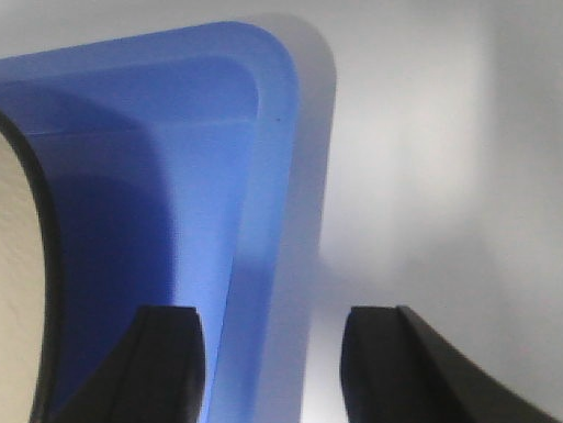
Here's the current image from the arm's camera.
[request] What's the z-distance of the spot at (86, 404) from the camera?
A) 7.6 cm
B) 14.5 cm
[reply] A) 7.6 cm
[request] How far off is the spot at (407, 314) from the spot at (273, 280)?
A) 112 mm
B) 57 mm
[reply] B) 57 mm
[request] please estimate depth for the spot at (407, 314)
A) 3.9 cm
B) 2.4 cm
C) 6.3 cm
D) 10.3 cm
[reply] D) 10.3 cm
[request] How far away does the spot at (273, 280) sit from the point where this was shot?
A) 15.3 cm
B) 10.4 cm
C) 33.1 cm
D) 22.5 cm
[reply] A) 15.3 cm
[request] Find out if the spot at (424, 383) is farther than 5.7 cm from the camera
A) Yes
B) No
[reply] A) Yes
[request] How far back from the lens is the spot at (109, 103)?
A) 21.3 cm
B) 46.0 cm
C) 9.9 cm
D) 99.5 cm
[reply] A) 21.3 cm
